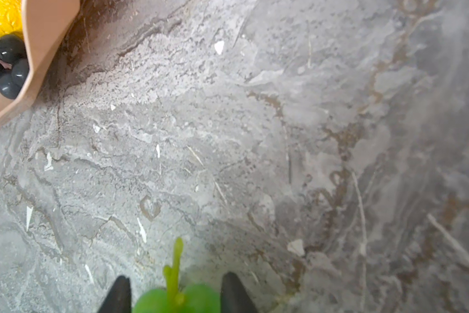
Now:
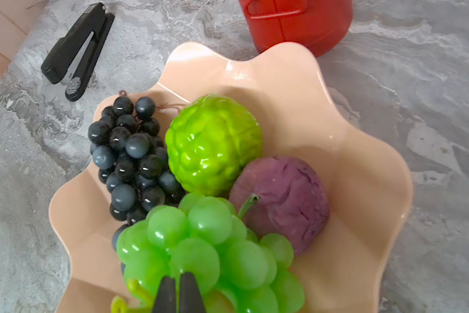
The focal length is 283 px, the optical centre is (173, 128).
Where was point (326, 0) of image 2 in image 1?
out of view
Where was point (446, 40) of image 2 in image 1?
out of view
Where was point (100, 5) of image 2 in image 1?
out of view
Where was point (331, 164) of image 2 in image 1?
out of view
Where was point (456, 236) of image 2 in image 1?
out of view
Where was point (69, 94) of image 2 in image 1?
out of view
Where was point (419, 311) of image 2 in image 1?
out of view
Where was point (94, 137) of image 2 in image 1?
out of view
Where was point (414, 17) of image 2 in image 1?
out of view
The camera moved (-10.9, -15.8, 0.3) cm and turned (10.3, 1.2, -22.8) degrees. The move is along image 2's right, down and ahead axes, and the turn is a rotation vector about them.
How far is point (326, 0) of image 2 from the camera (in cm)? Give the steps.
Same point in image 1: out of view, so can't triangulate
Estimated depth: about 21.5 cm
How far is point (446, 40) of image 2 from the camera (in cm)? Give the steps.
Same point in image 1: out of view, so can't triangulate
Estimated depth: about 21.3 cm
